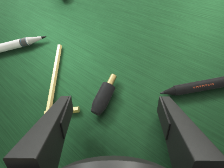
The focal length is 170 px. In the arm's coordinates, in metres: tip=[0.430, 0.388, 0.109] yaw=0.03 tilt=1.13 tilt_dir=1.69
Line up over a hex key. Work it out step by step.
Hex key: pixel (54, 81)
Going straight down, the gripper lands at: (118, 111)
Error right in the image ≈ -0.059 m
Error up in the image ≈ 0.031 m
Image right, in the arm's axes = (cos(yaw), sin(yaw)) = (cos(0.03), sin(0.03)) = (1.000, 0.030)
Image up, in the arm's axes = (-sin(yaw), cos(yaw)) = (-0.030, 1.000)
Move = error right × image right + error up × image up = -0.059 × (1.000, 0.030) + 0.031 × (-0.030, 1.000) = (-0.060, 0.029) m
Goal = tip + move = (0.430, 0.388) + (-0.060, 0.029) = (0.370, 0.417) m
Distance to move = √((-0.060)² + 0.029²) = 0.067 m
Lined up to begin with (within 0.02 m)? 0.067 ≥ 0.02, so no
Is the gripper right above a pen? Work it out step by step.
Pen: pixel (215, 83)
Going straight down, the gripper lands at: (118, 111)
Error right in the image ≈ 0.072 m
Error up in the image ≈ 0.014 m
Image right, in the arm's axes = (cos(yaw), sin(yaw)) = (cos(0.03), sin(0.03)) = (1.000, 0.030)
Image up, in the arm's axes = (-sin(yaw), cos(yaw)) = (-0.030, 1.000)
Move = error right × image right + error up × image up = 0.072 × (1.000, 0.030) + 0.014 × (-0.030, 1.000) = (0.072, 0.016) m
Goal = tip + move = (0.430, 0.388) + (0.072, 0.016) = (0.502, 0.404) m
Distance to move = √(0.072² + 0.016²) = 0.074 m
Lined up (within 0.02 m)? 0.074 ≥ 0.02, so no
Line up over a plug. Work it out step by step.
Plug: pixel (103, 96)
Going straight down, the gripper lands at: (118, 111)
Error right in the image ≈ -0.010 m
Error up in the image ≈ 0.008 m
Image right, in the arm's axes = (cos(yaw), sin(yaw)) = (cos(0.03), sin(0.03)) = (1.000, 0.030)
Image up, in the arm's axes = (-sin(yaw), cos(yaw)) = (-0.030, 1.000)
Move = error right × image right + error up × image up = -0.010 × (1.000, 0.030) + 0.008 × (-0.030, 1.000) = (-0.010, 0.008) m
Goal = tip + move = (0.430, 0.388) + (-0.010, 0.008) = (0.420, 0.396) m
Distance to move = √((-0.010)² + 0.008²) = 0.013 m
Lined up to begin with (within 0.02 m)? 0.013 < 0.02, so yes
